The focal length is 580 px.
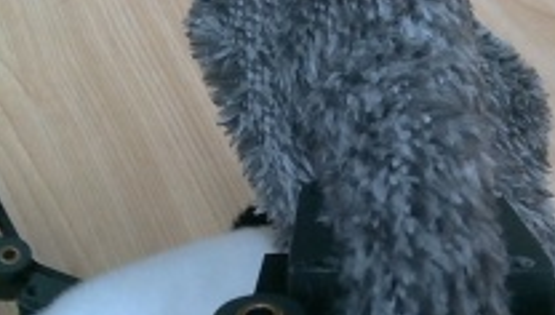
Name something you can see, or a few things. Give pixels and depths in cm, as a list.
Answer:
- fuzzy knitted sock [385,137]: 8.5 cm
- grey sock [372,97]: 9.1 cm

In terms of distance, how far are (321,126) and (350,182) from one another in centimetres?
1.5

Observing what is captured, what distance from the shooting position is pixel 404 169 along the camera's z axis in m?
0.081

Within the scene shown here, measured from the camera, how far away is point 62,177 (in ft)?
0.860

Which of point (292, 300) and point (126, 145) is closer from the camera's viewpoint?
point (292, 300)

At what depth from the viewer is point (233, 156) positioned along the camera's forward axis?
0.245 metres

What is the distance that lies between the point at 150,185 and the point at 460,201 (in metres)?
0.189

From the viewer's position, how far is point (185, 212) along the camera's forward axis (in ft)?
0.787

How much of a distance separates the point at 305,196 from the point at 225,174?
0.146 meters

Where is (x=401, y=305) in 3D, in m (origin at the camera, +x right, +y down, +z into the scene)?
(0.016, 0.019, 0.070)

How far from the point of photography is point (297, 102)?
0.109 meters

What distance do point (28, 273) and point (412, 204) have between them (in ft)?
0.363

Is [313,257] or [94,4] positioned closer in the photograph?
[313,257]

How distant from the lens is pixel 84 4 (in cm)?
30.2

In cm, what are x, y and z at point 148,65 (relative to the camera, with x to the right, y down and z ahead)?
(-5.8, -4.2, 27.6)

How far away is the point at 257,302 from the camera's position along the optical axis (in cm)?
7.7

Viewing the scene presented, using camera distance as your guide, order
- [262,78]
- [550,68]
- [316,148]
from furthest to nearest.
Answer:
[550,68], [262,78], [316,148]

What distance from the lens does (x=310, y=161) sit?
10.1 cm
